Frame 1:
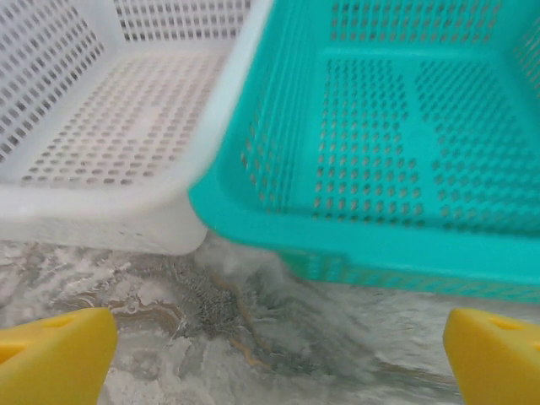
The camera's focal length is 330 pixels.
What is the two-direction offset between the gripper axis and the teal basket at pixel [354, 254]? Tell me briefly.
24mm to the right and 12mm up in the tool frame.
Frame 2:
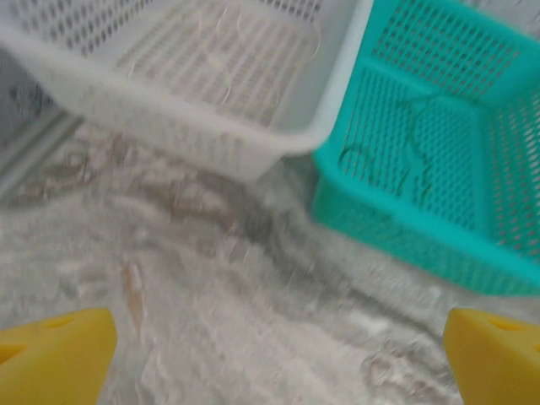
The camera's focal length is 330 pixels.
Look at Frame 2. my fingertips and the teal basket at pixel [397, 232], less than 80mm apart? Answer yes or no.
No.
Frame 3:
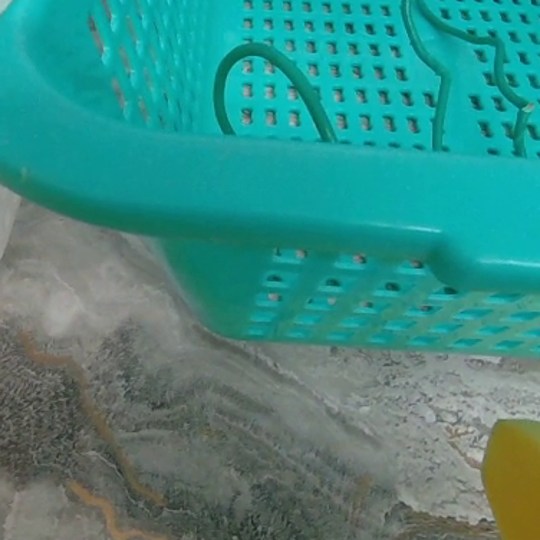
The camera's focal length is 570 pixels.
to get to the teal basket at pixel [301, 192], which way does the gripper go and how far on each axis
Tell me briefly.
Looks like 10mm to the right, 51mm up and 13mm back.
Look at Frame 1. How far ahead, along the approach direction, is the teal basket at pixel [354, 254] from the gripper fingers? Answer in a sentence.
It's 19mm.
